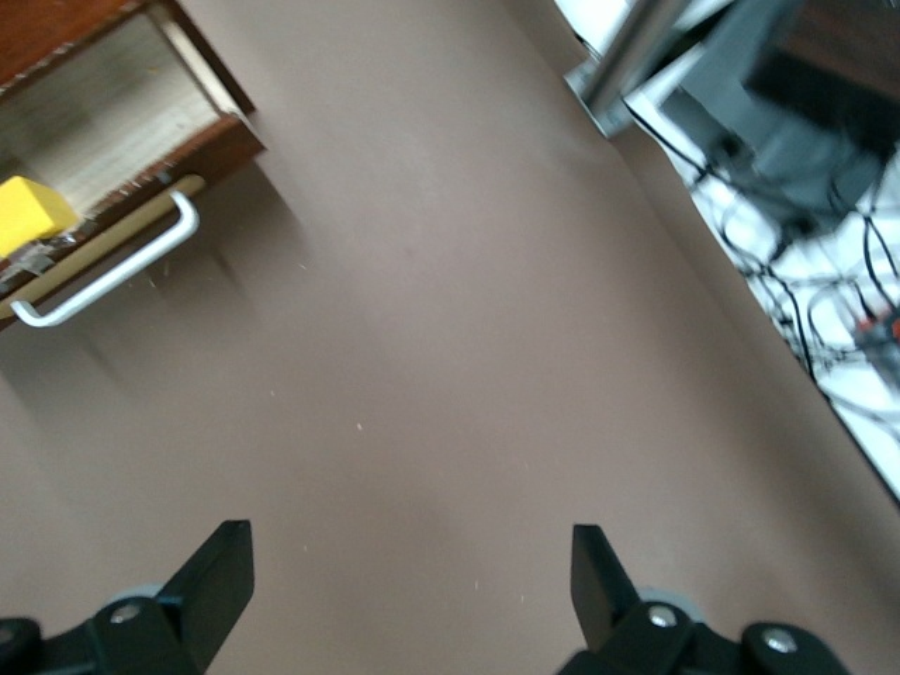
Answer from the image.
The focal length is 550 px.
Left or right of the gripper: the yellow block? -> left
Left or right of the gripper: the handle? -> left
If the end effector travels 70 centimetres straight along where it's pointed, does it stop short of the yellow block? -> no
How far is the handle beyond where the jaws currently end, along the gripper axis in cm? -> 31.0 centimetres
